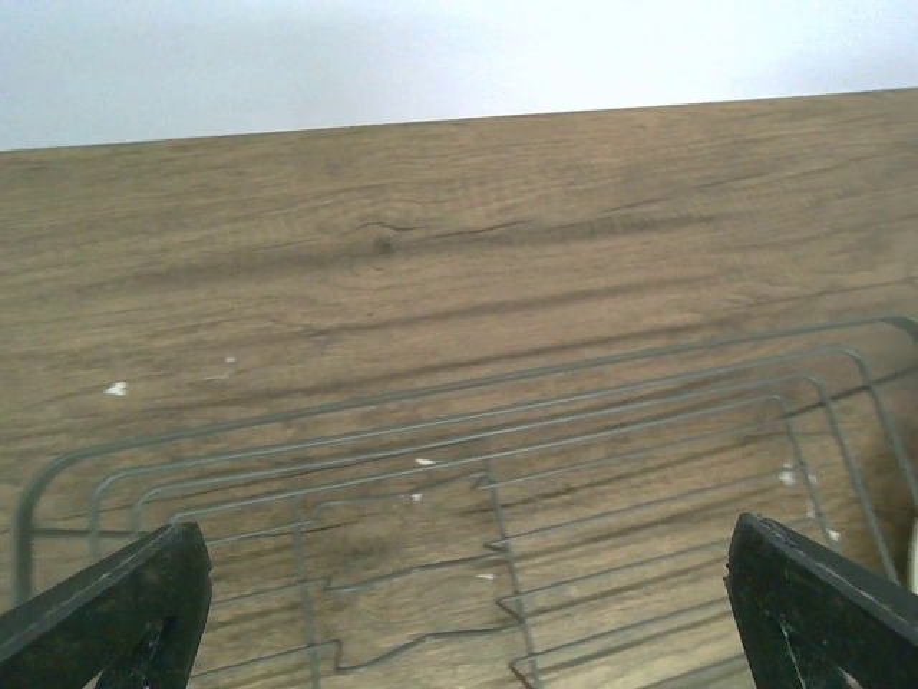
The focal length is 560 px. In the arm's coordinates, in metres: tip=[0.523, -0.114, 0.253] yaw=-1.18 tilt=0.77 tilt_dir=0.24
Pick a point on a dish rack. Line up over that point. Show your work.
Dish rack: pixel (518, 527)
Going straight down, the gripper lands at: (411, 543)
Offset right in the image ≈ 0.063 m
Offset up in the image ≈ 0.009 m
Image right, in the arm's axes = (cos(yaw), sin(yaw)) = (cos(-1.18), sin(-1.18)) = (0.381, -0.925)
Image up, in the arm's axes = (-sin(yaw), cos(yaw)) = (0.925, 0.381)
Move = offset right * image right + offset up * image up = 0.063 * (0.381, -0.925) + 0.009 * (0.925, 0.381) = (0.032, -0.055) m
Target = tip + move = (0.523, -0.114) + (0.032, -0.055) = (0.555, -0.169) m
Distance to move = sqrt(0.032^2 + (-0.055)^2) = 0.064 m
Already lined up (within 0.02 m)? 0.064 >= 0.02, so no
